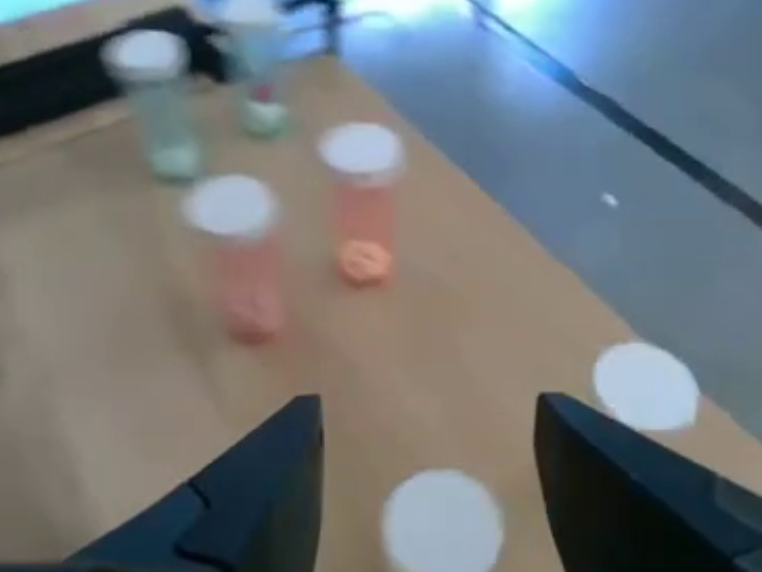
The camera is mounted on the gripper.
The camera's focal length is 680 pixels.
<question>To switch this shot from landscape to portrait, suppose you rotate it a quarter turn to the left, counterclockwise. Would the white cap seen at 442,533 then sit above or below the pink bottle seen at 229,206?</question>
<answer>above</answer>
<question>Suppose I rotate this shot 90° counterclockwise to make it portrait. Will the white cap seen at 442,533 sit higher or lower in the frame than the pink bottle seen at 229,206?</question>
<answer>higher</answer>
